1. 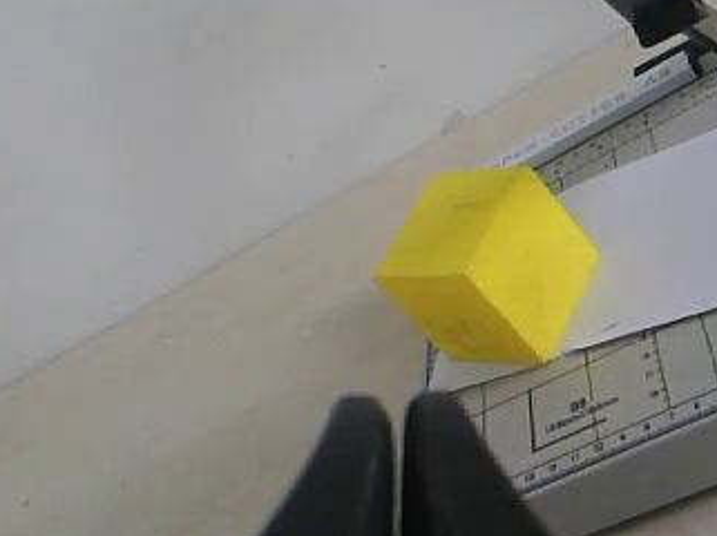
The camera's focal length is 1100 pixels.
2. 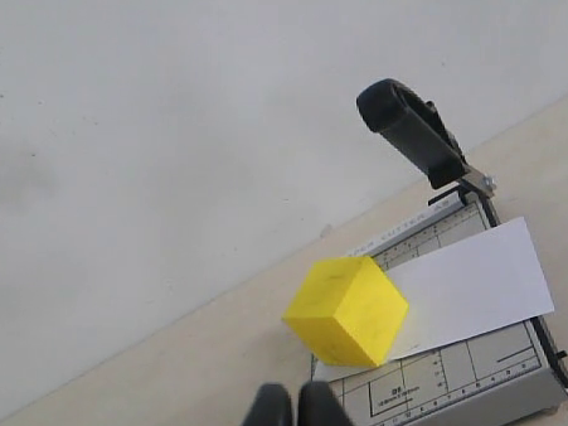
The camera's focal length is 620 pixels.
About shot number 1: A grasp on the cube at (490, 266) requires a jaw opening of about eight centimetres.
